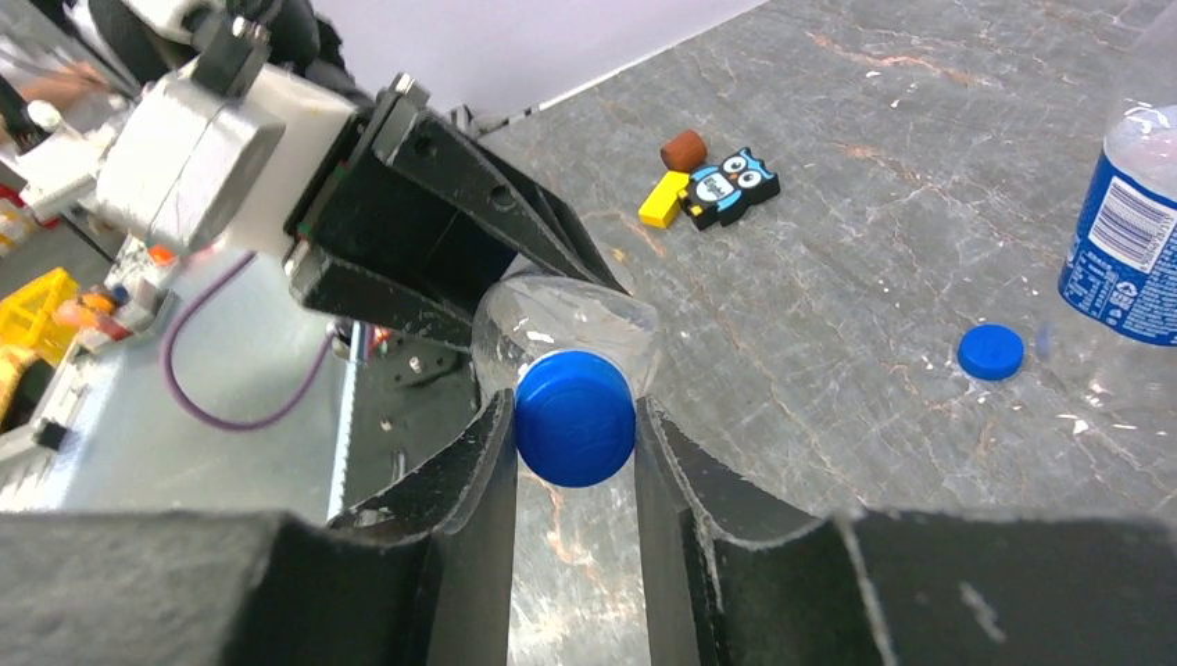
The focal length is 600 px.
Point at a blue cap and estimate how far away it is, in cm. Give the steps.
Position in the image: (573, 401)
Opposite edges: (575, 351), (575, 486)
Apparent size = 486 - 351 = 135 px
Physical size: about 3.2 cm
Distance from the camera = focal length * physical size / apparent size = 600 * 3.2 / 135 = 14.2 cm
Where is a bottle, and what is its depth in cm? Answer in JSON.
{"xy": [1109, 332], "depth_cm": 25.6}
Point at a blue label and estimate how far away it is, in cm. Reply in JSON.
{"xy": [1118, 280], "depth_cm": 23.6}
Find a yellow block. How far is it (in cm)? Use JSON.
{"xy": [659, 208], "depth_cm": 48.4}
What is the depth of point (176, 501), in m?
0.520
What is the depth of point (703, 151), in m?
0.497
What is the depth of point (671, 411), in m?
0.389
